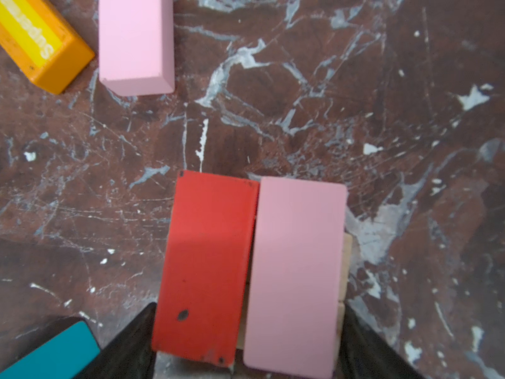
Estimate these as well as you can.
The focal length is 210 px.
left or right: the pale pink block near x=297, y=253 position relative to gripper in the image?
right
which direction does the orange block near x=42, y=44 have to move sideways to be centered in the pic?
right
Horizontal direction for moving the red block near x=200, y=299 to the orange block near x=42, y=44? (left/right)
left
Picture-wise, does getting the orange block near x=42, y=44 to the pale pink block near x=297, y=253 require moving it down or up?
down
In the image, to move the red block near x=200, y=299 to the orange block near x=42, y=44, is the direction down or up?
up
